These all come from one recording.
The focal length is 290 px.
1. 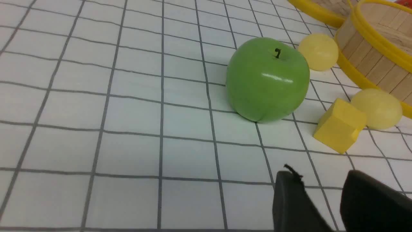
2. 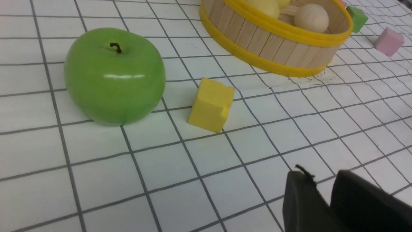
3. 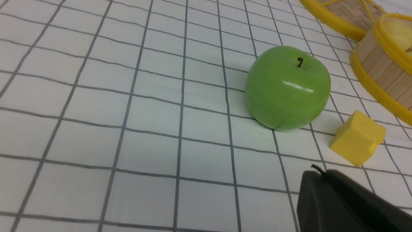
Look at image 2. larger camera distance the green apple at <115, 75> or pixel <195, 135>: Pixel <195, 135>.
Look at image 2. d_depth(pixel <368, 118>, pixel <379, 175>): 70 mm.
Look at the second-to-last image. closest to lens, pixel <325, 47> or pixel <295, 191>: Pixel <295, 191>.
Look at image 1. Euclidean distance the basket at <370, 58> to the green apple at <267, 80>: 214 mm.
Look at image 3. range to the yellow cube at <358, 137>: 277 mm.
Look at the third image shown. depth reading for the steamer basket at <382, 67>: 387 mm.
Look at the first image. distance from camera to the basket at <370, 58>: 381 mm.
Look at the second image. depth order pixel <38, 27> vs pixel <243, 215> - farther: Pixel <38, 27>.
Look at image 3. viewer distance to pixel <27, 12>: 301 mm.
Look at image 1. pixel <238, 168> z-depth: 246 mm.
